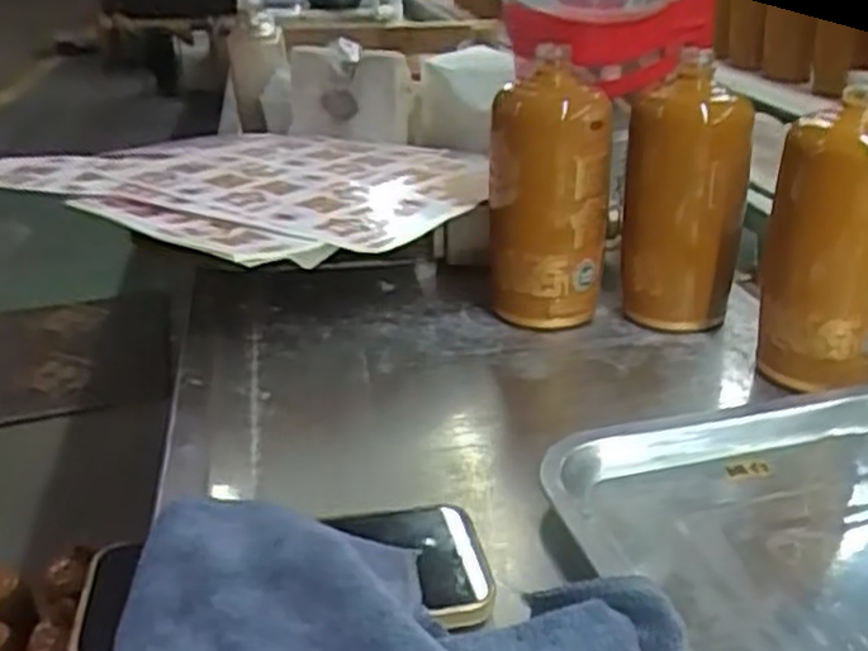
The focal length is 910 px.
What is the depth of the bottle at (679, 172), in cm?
66.0
